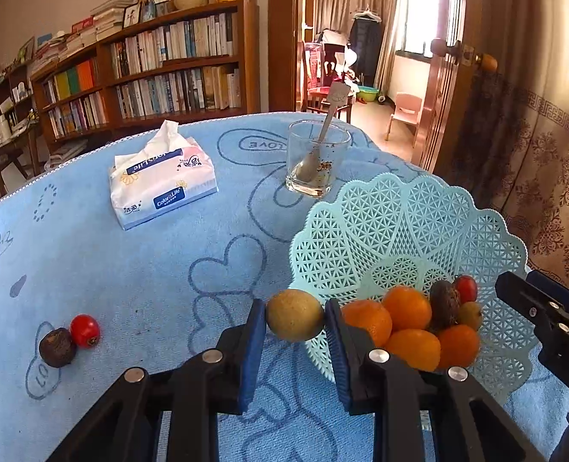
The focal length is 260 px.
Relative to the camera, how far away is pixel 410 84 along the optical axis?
295.2cm

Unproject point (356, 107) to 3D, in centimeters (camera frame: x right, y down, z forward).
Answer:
(100.3, -176.7, 336.7)

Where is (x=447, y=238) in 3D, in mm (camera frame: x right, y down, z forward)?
(159, 6, 223)

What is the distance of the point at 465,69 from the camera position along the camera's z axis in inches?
16.50

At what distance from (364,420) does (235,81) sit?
3.948 ft

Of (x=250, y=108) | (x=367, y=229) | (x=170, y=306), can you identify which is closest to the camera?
(x=170, y=306)

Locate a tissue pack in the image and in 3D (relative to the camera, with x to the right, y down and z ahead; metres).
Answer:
(161, 179), at (-0.136, -0.057, 0.265)

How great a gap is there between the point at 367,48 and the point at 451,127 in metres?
4.127

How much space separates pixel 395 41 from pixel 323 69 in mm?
1938

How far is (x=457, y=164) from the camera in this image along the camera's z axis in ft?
2.771

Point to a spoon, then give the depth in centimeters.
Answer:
[317,158], 27.6 centimeters

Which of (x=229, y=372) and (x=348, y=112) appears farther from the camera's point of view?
(x=348, y=112)

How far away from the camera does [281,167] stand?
354mm

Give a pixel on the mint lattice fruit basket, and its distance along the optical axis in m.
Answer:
[405,222], 0.238 m

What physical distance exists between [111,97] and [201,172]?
1378mm

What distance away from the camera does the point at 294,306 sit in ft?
0.365

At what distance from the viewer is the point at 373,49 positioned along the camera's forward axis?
3.435 m

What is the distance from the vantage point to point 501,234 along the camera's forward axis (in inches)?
7.23

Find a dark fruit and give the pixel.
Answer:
[57,347]

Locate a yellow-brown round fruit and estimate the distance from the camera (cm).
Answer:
(294,314), 11.0 cm

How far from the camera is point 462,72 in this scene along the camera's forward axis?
0.429 m

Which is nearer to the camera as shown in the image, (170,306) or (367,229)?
(170,306)
